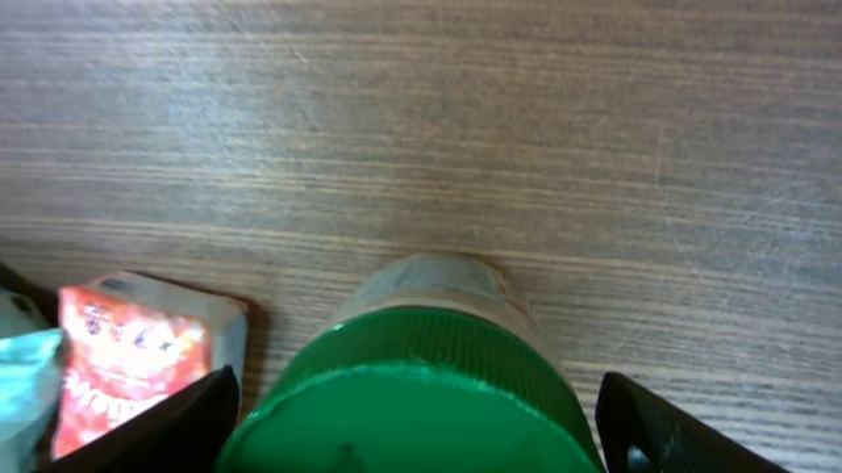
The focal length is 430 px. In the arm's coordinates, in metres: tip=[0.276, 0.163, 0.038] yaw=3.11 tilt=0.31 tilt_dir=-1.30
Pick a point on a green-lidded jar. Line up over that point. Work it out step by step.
Green-lidded jar: pixel (425, 389)
Going straight down, the gripper lands at: (416, 391)
Gap right in the image ≈ 0.004 m
Gap up in the image ≈ 0.016 m
Image right, in the arm's axes = (cos(yaw), sin(yaw)) = (cos(3.11), sin(3.11)) = (-1.000, 0.032)
Image up, in the arm's axes = (-sin(yaw), cos(yaw)) = (-0.032, -1.000)
Move = gap right × image right + gap up × image up = 0.004 × (-1.000, 0.032) + 0.016 × (-0.032, -1.000) = (-0.005, -0.016) m
New position = tip + move = (0.276, 0.163) + (-0.005, -0.016) = (0.271, 0.147) m
Distance to move = √((-0.005)² + (-0.016)²) = 0.017 m
Already lined up (within 0.02 m)? 0.017 < 0.02, so yes
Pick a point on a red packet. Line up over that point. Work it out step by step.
Red packet: pixel (155, 333)
Going straight down, the gripper lands at: (416, 391)
Gap right in the image ≈ -0.081 m
Gap up in the image ≈ 0.000 m
Image right, in the arm's axes = (cos(yaw), sin(yaw)) = (cos(3.11), sin(3.11)) = (-1.000, 0.032)
Image up, in the arm's axes = (-sin(yaw), cos(yaw)) = (-0.032, -1.000)
Move = gap right × image right + gap up × image up = -0.081 × (-1.000, 0.032) + 0.000 × (-0.032, -1.000) = (0.081, -0.003) m
New position = tip + move = (0.276, 0.163) + (0.081, -0.003) = (0.357, 0.160) m
Distance to move = √(0.081² + (-0.003)²) = 0.081 m
Already lined up (within 0.02 m)? 0.081 ≥ 0.02, so no
